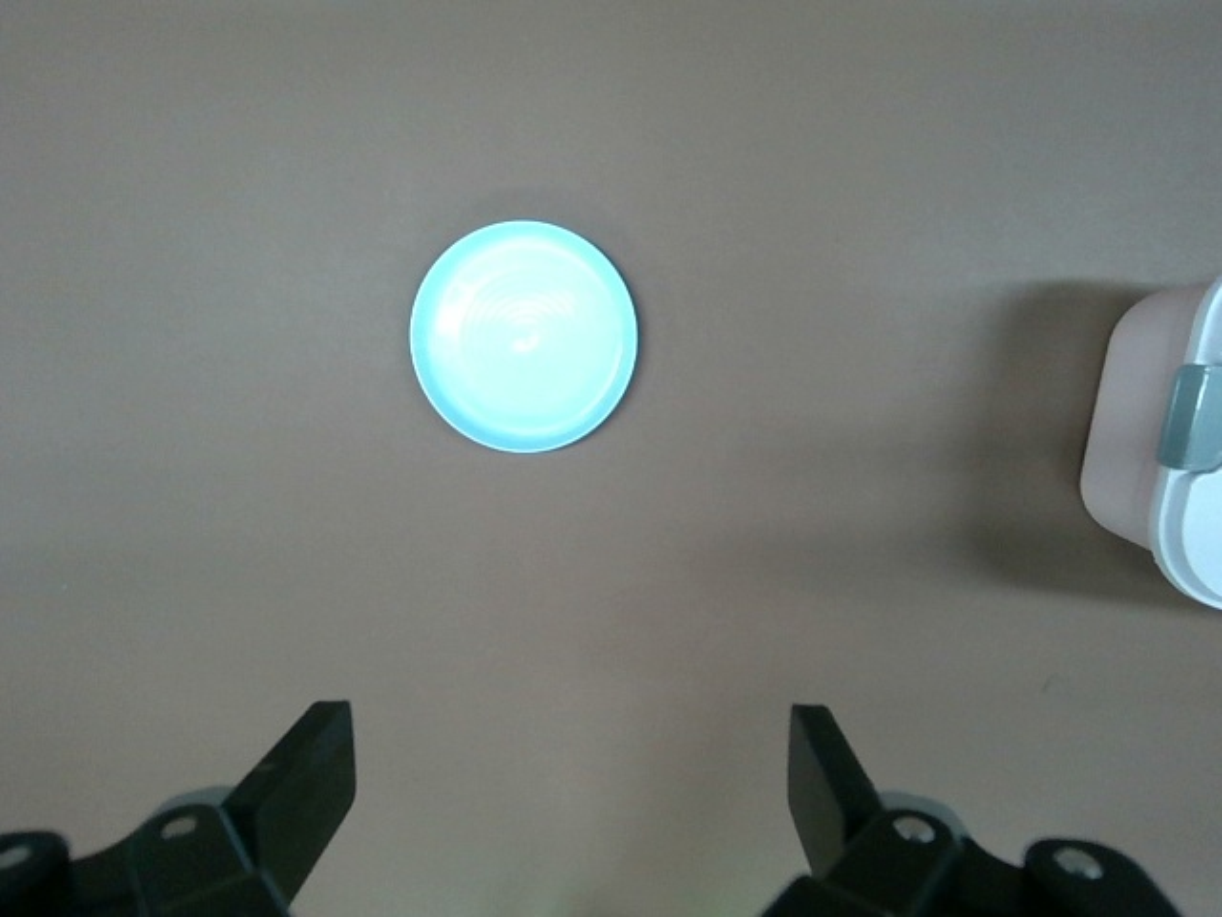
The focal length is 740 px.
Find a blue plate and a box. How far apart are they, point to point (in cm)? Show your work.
Blue plate: at (522, 335), depth: about 60.6 cm
Box: at (1165, 440), depth: about 46.1 cm
Offset across the image: about 43.2 cm
Depth offset = 60.6 - 46.1 = 14.5 cm
Distance = sqrt(offset across the image^2 + depth offset^2) = sqrt(43.2^2 + 14.5^2) = 45.6 cm
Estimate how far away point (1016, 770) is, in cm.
65.0
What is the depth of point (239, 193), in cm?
60.8
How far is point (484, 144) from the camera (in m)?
0.594
